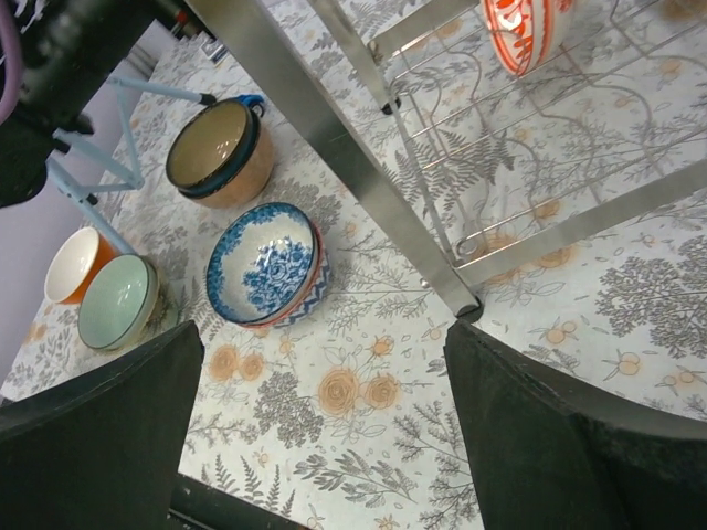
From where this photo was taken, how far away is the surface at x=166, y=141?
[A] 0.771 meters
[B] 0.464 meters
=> [A]
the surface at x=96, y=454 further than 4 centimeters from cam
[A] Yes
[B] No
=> [A]
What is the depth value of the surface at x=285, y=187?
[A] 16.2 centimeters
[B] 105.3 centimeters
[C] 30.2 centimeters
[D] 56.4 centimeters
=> [D]
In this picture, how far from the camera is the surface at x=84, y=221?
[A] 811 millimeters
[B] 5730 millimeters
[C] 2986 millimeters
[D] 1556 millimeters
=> [A]
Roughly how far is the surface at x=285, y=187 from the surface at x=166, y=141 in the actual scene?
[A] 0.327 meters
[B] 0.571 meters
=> [A]
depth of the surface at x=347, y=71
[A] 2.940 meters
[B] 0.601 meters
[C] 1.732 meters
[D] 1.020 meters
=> [B]
